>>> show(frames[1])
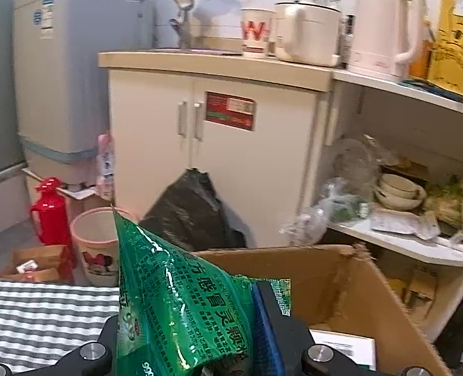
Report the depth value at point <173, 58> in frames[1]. 84.4cm
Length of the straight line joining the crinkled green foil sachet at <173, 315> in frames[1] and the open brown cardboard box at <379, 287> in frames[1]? 34.6cm
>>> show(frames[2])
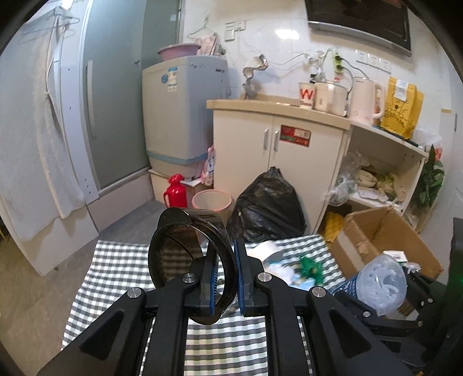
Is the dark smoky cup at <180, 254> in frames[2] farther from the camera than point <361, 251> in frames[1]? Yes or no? no
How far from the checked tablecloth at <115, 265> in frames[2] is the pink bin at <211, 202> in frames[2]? 84.0cm
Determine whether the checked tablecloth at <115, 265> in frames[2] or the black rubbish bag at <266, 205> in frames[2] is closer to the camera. the checked tablecloth
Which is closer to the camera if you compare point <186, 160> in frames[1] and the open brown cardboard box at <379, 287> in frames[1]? the open brown cardboard box at <379, 287> in frames[1]
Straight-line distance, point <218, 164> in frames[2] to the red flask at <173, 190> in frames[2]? 31.4cm
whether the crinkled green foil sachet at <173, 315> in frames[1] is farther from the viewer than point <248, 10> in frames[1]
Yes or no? no
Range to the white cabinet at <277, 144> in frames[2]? 81.4cm
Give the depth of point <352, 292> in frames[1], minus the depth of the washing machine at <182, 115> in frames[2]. -49.3cm
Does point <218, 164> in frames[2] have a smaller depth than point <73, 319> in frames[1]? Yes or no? no
